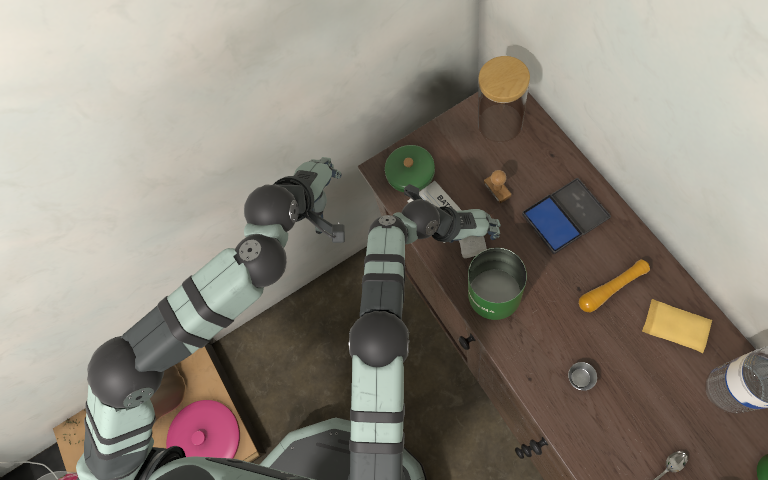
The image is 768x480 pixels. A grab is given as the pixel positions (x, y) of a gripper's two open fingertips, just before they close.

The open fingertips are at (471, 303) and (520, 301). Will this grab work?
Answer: Yes

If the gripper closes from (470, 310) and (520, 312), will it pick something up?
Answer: No

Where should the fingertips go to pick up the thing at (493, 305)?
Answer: [[470, 300], [519, 304]]

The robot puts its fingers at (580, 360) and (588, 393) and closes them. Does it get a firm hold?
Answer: Yes

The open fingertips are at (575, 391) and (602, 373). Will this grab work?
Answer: Yes

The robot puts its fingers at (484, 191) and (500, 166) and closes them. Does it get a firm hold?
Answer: Yes

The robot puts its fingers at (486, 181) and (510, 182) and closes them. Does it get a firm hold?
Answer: Yes

